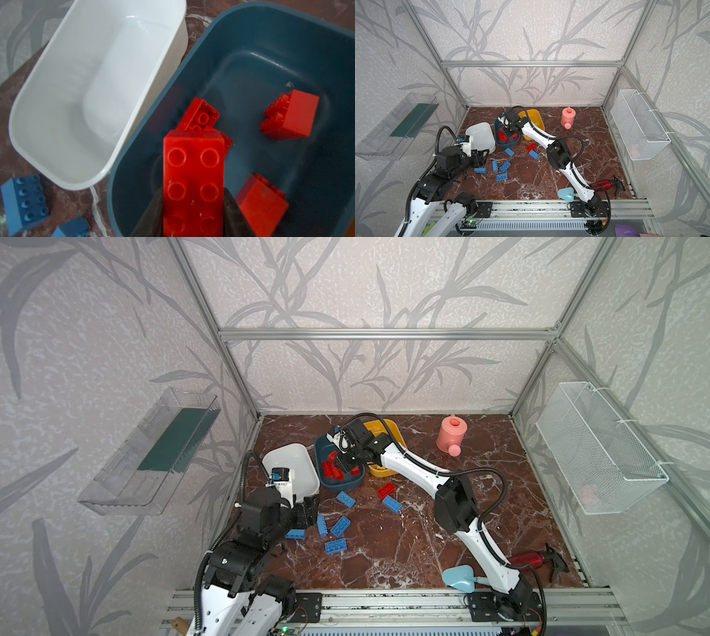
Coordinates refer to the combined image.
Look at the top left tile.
**Question:** You're trying to reach the dark teal tub at (330, 42). Move left or right?
**Answer:** right

**Question:** Would a 0.03m advance of the TCP along its approach vector fall short of the dark teal tub at (330, 42)? Return a boolean.
**Answer:** true

**Question:** Estimate the vertical offset, in the end effector's frame, from the end-effector axis to the dark teal tub at (330, 42). Use meters.
**Answer:** up by 0.076

